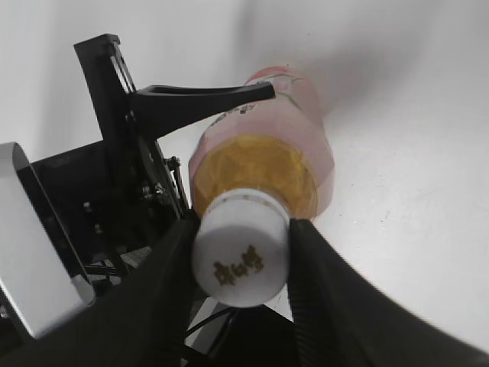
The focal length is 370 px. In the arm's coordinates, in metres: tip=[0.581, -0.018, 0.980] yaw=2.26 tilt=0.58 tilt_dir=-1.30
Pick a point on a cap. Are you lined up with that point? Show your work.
Cap: pixel (241, 247)
Spot straight below the gripper: (242, 248)
Offset right in the image ≈ 0.006 m
Offset up in the image ≈ 0.006 m
Image right, in the arm's axes = (cos(yaw), sin(yaw)) = (cos(2.26), sin(2.26)) = (-0.636, 0.772)
Image up, in the arm's axes = (-sin(yaw), cos(yaw)) = (-0.772, -0.636)
Move = offset right × image right + offset up × image up = 0.006 × (-0.636, 0.772) + 0.006 × (-0.772, -0.636) = (-0.008, 0.001) m
New position = tip + move = (0.581, -0.018) + (-0.008, 0.001) = (0.573, -0.017) m
Length of the move = √((-0.008)² + 0.001²) = 0.008 m
Lined up (within 0.02 m)? 0.008 < 0.02, so yes
